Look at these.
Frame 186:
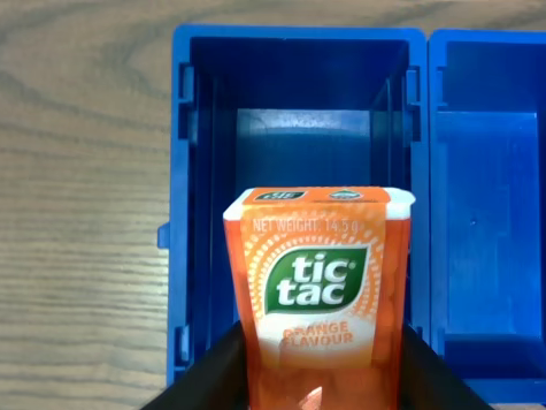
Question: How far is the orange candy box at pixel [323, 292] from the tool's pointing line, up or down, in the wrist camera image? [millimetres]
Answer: Roughly 24 mm up.

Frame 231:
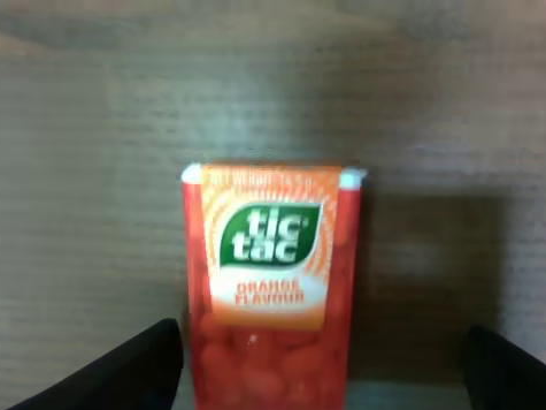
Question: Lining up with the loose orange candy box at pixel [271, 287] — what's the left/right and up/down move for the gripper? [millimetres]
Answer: Slide 9 mm left and 25 mm up.

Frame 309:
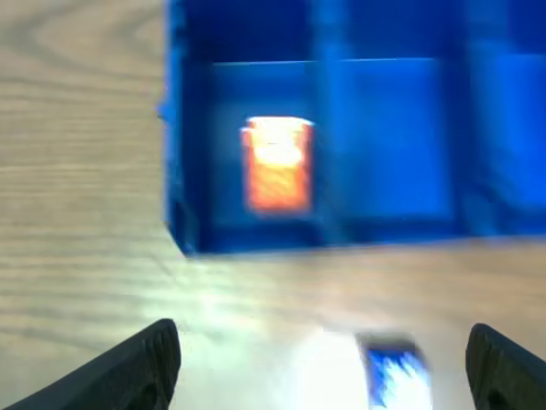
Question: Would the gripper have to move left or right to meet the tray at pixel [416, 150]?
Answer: Right!

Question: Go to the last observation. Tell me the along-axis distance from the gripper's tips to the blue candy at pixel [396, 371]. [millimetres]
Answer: I'd say 110 mm.

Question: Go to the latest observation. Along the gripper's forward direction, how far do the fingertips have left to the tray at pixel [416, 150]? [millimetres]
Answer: That'd be 219 mm.

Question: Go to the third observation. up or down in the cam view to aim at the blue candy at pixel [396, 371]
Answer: Shift down, then it points at the blue candy at pixel [396, 371].

